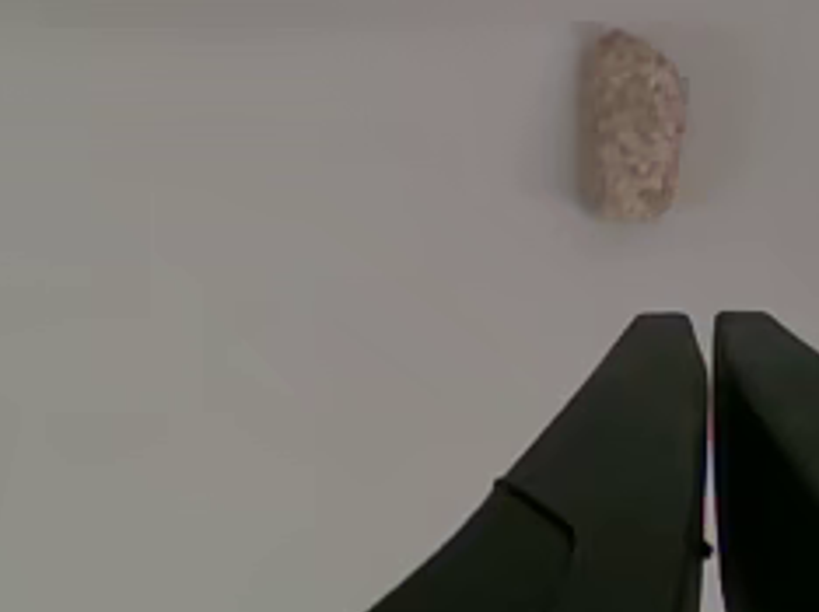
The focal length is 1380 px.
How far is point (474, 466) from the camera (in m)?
0.414
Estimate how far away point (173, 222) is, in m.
0.430
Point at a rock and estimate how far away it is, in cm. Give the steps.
Location: (628, 127)
Opposite edges: (631, 33), (631, 222)
Span in the image = 222 - 33 = 189 px
Physical span ≈ 6.1 cm
Distance from the camera = focal length * physical span / span in the image = 1380 * 6.1 / 189 = 44.5 cm
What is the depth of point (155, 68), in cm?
44.4
